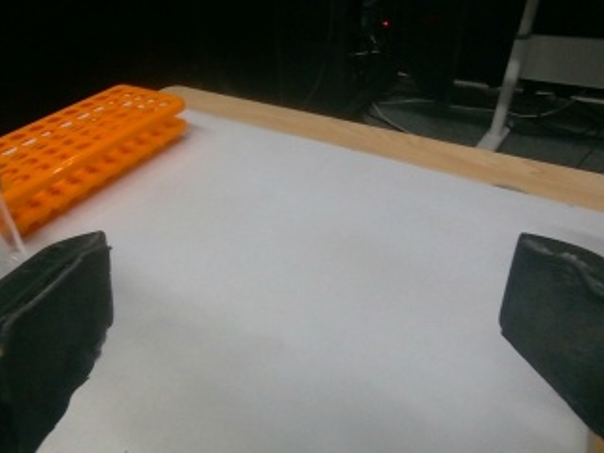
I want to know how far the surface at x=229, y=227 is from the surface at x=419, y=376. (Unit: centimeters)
19.3
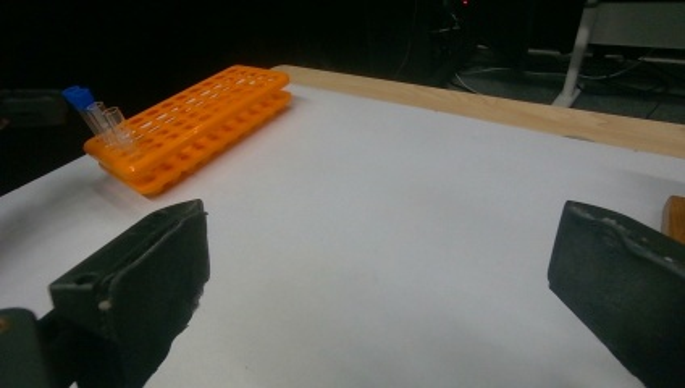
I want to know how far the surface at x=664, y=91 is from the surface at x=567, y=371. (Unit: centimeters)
184.8
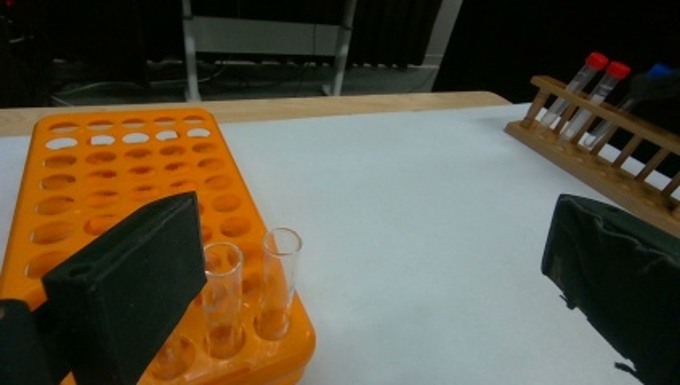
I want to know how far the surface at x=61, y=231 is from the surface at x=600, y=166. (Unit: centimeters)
55.9
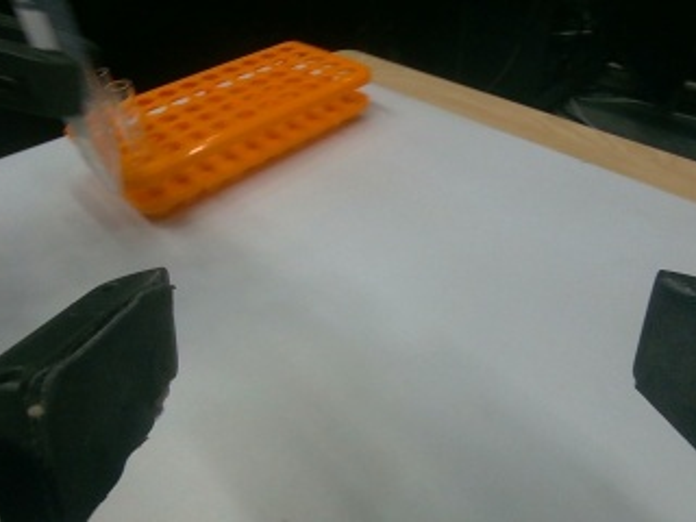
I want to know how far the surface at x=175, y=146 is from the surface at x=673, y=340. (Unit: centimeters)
34.9
